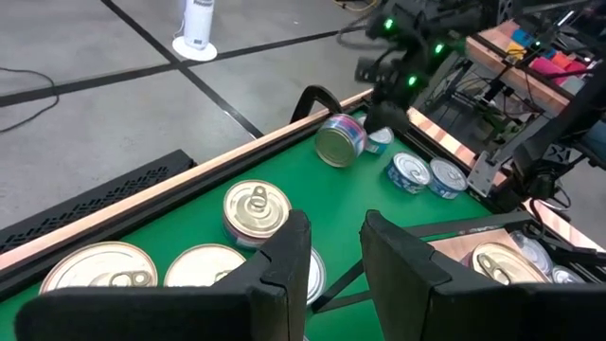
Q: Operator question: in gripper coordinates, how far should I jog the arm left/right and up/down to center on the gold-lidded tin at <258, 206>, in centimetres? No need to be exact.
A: Left by 7 centimetres / down by 12 centimetres.
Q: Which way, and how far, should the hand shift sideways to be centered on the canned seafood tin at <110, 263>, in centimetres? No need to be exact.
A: Left by 19 centimetres.
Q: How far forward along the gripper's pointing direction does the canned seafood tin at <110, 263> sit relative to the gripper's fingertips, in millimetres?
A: 140 millimetres.
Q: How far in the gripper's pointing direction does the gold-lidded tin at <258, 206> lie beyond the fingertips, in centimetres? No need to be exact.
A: 26 centimetres.
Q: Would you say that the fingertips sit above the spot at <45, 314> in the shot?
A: Yes.
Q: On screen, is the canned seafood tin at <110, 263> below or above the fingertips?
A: Below.
